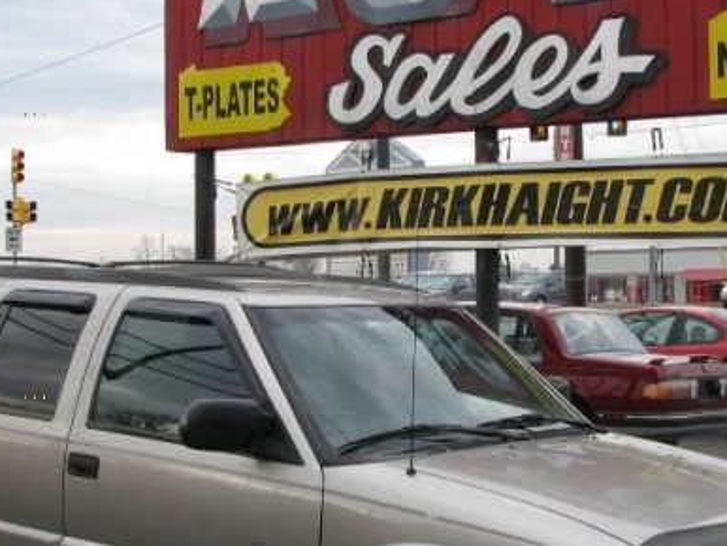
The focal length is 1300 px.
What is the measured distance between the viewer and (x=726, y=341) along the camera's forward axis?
1570 centimetres

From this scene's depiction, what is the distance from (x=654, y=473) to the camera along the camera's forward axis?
4.51m

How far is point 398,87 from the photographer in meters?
10.3

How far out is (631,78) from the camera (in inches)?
370

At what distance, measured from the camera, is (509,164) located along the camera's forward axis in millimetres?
9945

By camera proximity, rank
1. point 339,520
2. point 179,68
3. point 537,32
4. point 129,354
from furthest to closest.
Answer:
point 179,68
point 537,32
point 129,354
point 339,520

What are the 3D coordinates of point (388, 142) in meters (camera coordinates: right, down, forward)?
(0.23, -1.20, 11.97)

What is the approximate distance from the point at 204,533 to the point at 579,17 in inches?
242

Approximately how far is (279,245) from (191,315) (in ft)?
19.9

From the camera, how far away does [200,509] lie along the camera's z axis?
4599 millimetres

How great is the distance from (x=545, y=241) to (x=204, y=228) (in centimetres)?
332

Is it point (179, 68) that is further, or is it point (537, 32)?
point (179, 68)

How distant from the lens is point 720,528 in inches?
153

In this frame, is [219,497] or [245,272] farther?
[245,272]

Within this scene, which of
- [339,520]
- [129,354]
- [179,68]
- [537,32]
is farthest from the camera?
[179,68]

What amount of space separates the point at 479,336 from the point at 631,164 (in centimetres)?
406

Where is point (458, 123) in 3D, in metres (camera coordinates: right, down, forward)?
(0.74, -1.16, 10.10)

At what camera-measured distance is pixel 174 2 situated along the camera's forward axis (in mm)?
11553

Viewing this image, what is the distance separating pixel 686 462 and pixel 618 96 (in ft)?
16.8

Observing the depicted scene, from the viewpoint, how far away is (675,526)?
386cm

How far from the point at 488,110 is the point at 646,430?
3.43 metres

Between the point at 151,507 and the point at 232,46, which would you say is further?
the point at 232,46

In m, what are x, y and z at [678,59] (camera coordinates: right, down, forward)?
(2.25, -1.52, 9.26)
